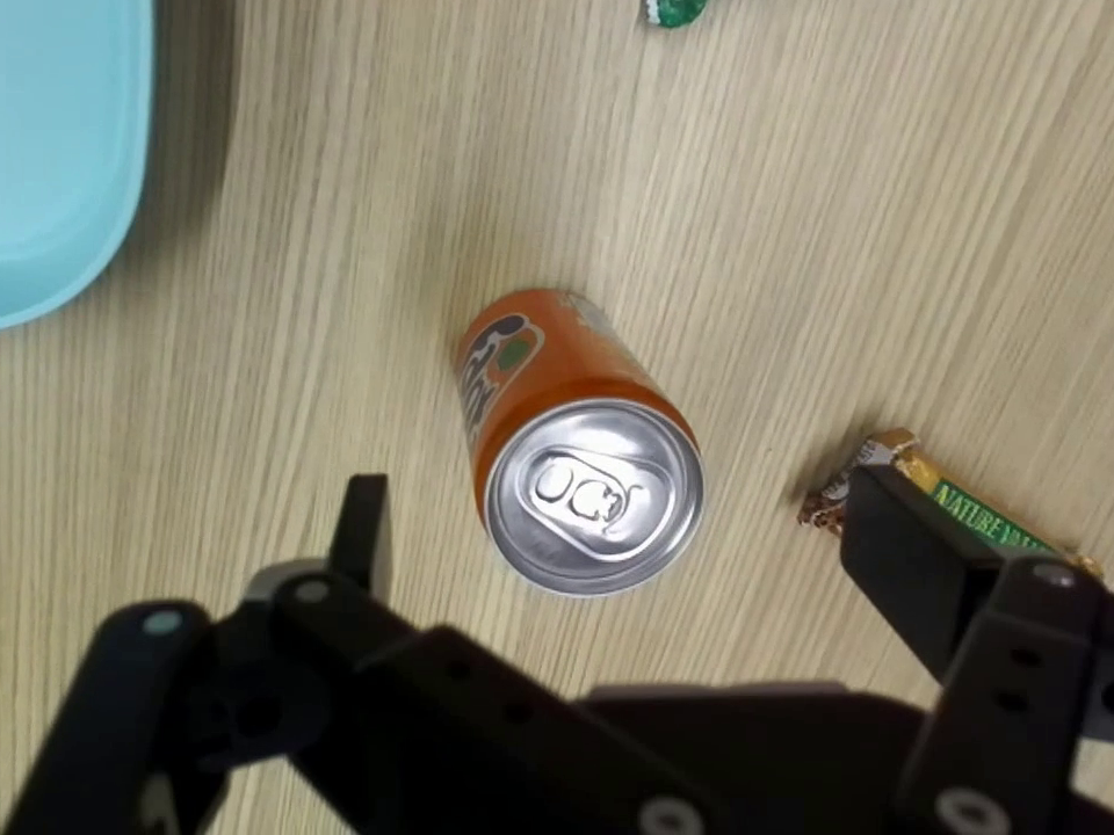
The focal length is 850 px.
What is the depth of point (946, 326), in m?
0.30
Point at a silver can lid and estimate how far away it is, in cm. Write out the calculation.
Pixel: (593, 502)
Endpoints: (497, 545), (694, 447)
Size in the image = √((694 - 497)² + (545 - 447)²) = 220 px
Real size ≈ 5.2 cm
Distance from the camera = focal length · real size / size in the image = 850 · 5.2 / 220 = 20.1 cm
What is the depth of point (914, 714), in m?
0.10
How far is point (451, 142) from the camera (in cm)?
27.1
